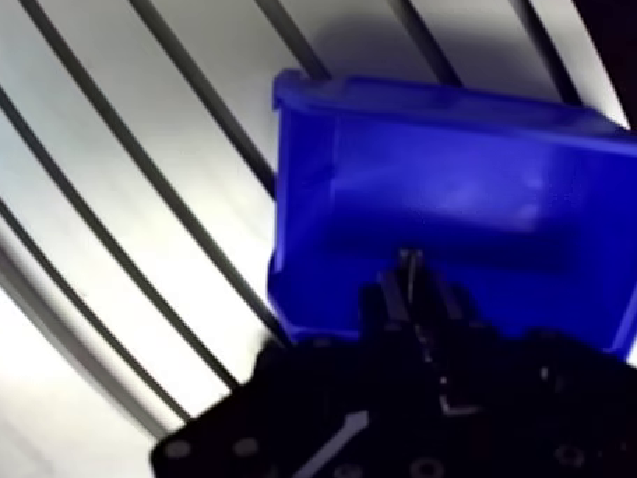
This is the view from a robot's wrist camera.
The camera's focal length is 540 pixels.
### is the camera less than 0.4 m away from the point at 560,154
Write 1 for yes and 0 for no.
1

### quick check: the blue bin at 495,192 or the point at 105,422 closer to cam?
Pretty sure it's the blue bin at 495,192.

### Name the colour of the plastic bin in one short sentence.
The plastic bin is blue.

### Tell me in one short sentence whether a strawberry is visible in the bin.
No, there is no strawberry visible in the bin.

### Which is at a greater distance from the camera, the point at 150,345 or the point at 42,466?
The point at 42,466 is further.

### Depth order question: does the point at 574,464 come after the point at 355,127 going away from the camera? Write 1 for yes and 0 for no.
0

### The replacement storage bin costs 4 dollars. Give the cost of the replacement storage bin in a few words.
4 dollars

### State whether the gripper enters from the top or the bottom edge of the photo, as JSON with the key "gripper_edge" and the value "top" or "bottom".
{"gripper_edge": "bottom"}

